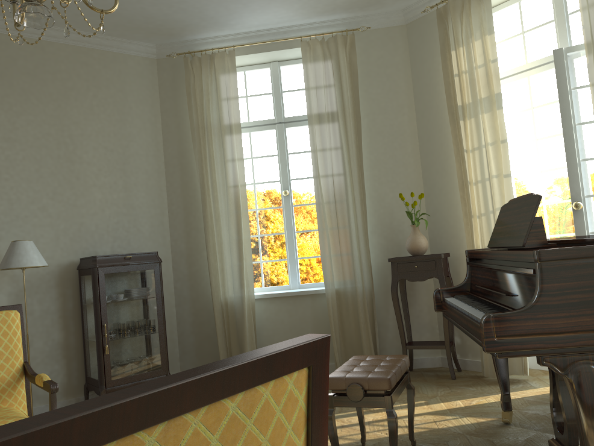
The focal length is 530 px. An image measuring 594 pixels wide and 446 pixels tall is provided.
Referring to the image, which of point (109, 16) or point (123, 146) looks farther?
point (123, 146)

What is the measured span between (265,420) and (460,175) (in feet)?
14.5

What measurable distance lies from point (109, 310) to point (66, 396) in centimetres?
98

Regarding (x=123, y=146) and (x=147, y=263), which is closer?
(x=147, y=263)

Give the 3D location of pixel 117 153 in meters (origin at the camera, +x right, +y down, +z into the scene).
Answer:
(-1.83, -0.70, 5.43)

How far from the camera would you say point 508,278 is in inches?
107

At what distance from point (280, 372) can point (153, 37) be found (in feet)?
17.7

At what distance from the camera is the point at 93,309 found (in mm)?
4645

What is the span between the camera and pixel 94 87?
5364 mm

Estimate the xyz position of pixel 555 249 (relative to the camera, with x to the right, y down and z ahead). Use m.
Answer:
(1.06, 0.11, 2.18)

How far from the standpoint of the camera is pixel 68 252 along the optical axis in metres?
5.04

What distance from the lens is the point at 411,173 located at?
17.8 ft

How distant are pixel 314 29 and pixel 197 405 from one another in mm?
5402

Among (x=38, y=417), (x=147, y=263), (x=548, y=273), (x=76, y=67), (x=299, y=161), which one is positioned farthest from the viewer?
(x=299, y=161)

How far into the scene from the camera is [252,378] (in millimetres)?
741

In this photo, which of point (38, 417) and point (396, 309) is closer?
point (38, 417)

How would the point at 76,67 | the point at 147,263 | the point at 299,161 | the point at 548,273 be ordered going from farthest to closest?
the point at 299,161 > the point at 76,67 > the point at 147,263 > the point at 548,273

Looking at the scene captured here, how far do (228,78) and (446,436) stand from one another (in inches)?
154

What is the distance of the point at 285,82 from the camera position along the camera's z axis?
19.5ft

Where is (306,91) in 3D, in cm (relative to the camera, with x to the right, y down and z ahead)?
(9, -133, 542)

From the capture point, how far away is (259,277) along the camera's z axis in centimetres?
588

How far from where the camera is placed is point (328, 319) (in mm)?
5457

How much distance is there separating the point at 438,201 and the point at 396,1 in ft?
6.56
